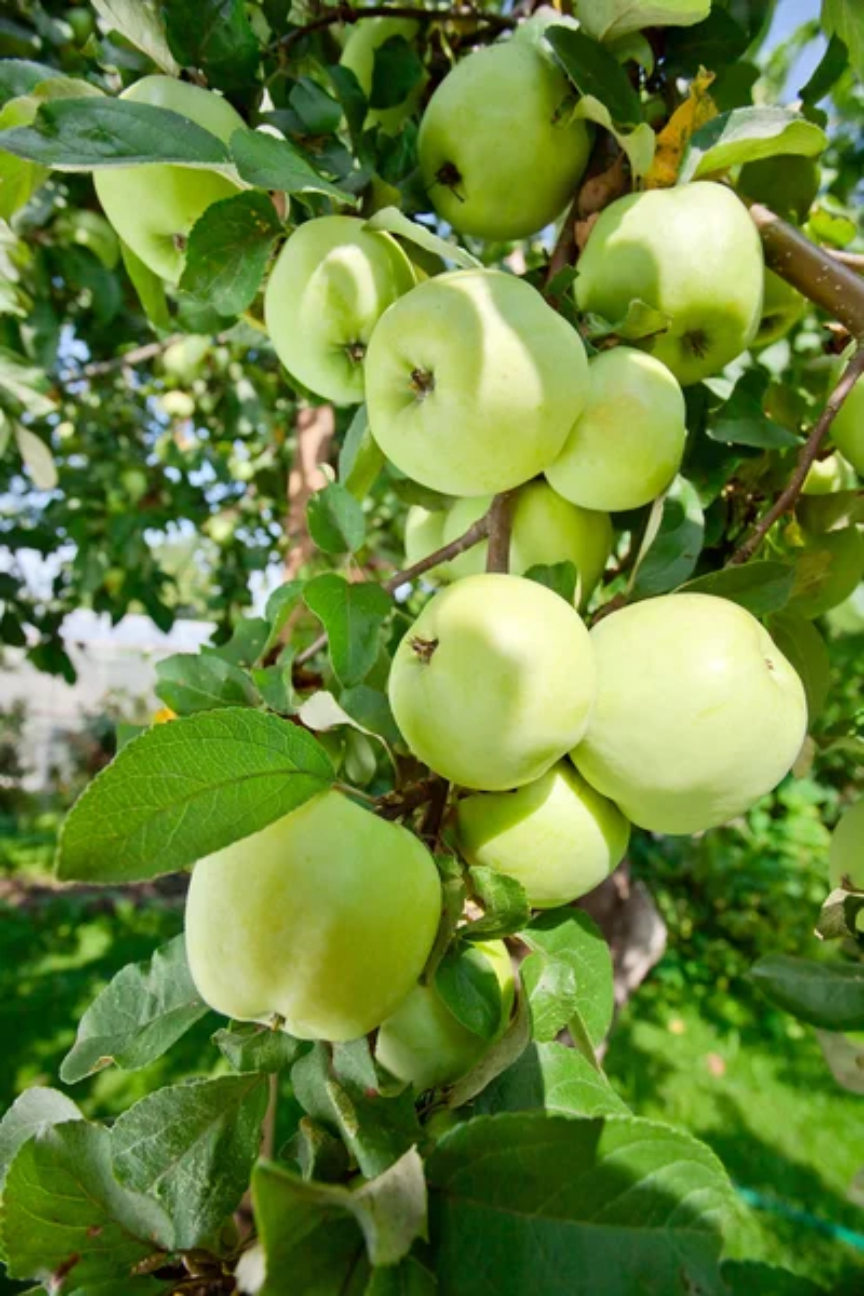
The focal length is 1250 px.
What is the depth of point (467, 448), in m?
0.40
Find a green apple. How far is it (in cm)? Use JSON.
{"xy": [314, 921], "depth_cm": 34.0}
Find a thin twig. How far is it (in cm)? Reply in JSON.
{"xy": [500, 532], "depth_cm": 43.3}
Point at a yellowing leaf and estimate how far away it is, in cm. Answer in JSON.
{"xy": [681, 132], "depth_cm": 46.0}
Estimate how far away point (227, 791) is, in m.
0.33
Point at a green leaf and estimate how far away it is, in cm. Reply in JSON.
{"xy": [189, 793], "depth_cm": 32.8}
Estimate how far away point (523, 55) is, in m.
0.47
